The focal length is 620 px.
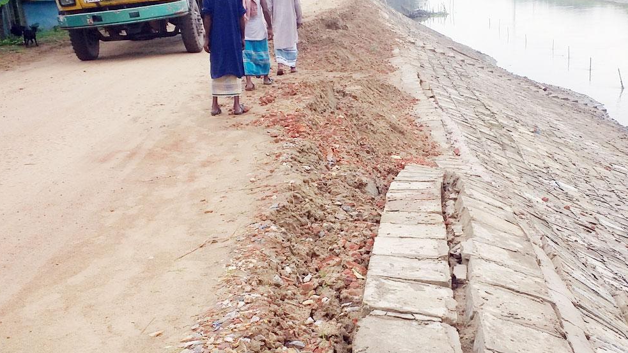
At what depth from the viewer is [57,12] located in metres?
16.4

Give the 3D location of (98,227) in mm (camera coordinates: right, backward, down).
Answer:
(-1441, -4299, 341)

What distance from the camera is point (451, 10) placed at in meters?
50.0

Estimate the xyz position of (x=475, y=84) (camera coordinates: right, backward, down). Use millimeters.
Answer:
(3902, -14606, -2220)

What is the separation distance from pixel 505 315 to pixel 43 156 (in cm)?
445

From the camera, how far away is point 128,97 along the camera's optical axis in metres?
7.99

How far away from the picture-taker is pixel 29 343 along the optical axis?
3036 mm

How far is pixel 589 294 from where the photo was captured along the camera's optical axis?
4.73m

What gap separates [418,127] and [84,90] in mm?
4543

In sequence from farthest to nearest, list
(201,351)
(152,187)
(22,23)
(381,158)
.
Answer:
(22,23) > (381,158) > (152,187) > (201,351)

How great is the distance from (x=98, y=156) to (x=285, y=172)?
1904mm

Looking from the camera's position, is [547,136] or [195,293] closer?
[195,293]

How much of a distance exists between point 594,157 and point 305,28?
632cm

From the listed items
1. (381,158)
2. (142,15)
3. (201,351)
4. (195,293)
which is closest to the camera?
(201,351)

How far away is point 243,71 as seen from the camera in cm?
654

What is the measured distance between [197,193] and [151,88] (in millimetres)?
4059

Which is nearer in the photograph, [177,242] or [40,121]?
[177,242]

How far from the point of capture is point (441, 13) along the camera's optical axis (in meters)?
46.2

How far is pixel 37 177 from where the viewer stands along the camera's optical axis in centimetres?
531

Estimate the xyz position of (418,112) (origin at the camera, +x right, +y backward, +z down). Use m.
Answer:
(1.47, -8.56, -0.90)

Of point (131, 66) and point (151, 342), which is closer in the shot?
point (151, 342)

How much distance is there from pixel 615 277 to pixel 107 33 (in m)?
9.60

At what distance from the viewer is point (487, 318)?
3112 millimetres
